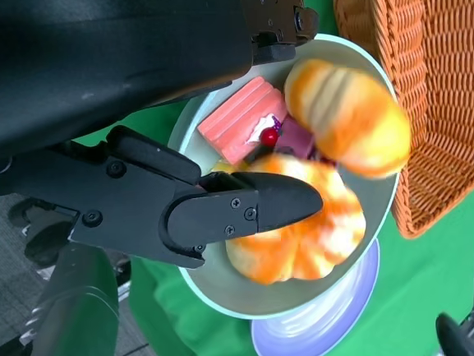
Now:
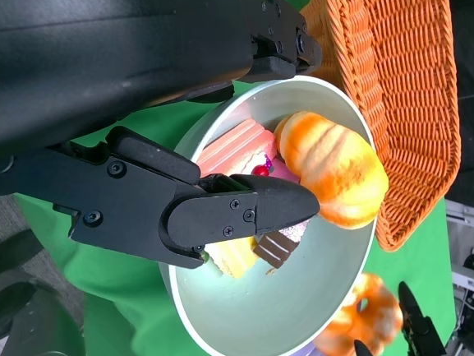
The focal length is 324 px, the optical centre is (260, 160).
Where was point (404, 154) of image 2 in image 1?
[441, 140]
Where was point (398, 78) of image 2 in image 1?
[446, 58]
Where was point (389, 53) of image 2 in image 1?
[440, 30]
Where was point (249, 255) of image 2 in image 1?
hidden
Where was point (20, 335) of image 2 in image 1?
[64, 267]
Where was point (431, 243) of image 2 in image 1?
[458, 230]
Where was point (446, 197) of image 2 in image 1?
out of view
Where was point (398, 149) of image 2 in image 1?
[435, 133]
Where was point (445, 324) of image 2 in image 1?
[461, 308]
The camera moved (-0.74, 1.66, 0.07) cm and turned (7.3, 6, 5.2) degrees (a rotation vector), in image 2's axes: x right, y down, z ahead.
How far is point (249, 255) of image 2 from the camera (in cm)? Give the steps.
Match in image 1: hidden, so can't triangulate
Depth ~ 27.2 cm
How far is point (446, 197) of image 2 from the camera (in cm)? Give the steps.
Match in image 1: out of view, so can't triangulate
Depth ~ 102.4 cm
